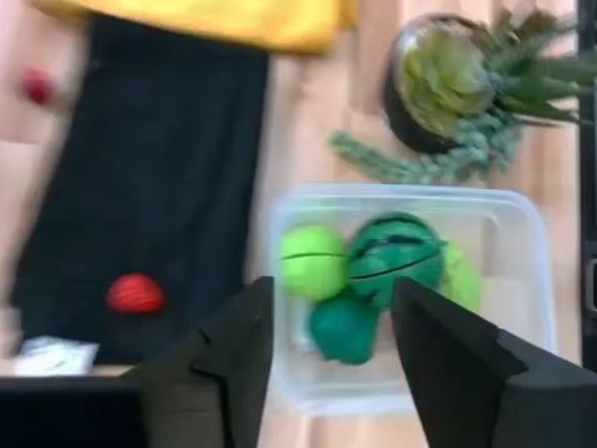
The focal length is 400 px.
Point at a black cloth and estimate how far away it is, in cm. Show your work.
Pixel: (144, 212)
Edge pixels: (110, 363), (182, 35)
Apparent span = sqrt((182 - 110)**2 + (363 - 35)**2) = 336 px
True span ~ 24.0 cm
Depth = focal length * true span / apparent span = 400 * 24.0 / 336 = 28.6 cm
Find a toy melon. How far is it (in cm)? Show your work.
Pixel: (396, 244)
Edge pixels: (349, 274), (439, 240)
Apparent span = sqrt((439 - 349)**2 + (274 - 240)**2) = 96 px
True span ~ 5.8 cm
Depth = focal length * true span / apparent span = 400 * 5.8 / 96 = 24.2 cm
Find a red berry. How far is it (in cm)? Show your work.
Pixel: (133, 294)
Edge pixels: (108, 293), (162, 293)
Apparent span = 162 - 108 = 54 px
True span ~ 3.6 cm
Depth = focal length * true span / apparent span = 400 * 3.6 / 54 = 26.7 cm
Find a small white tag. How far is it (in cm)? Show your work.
Pixel: (54, 356)
Edge pixels: (19, 355), (95, 355)
Apparent span = 95 - 19 = 76 px
True span ~ 4.7 cm
Depth = focal length * true span / apparent span = 400 * 4.7 / 76 = 24.7 cm
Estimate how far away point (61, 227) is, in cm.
27.1
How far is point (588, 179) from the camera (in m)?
0.370
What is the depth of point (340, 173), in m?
0.322
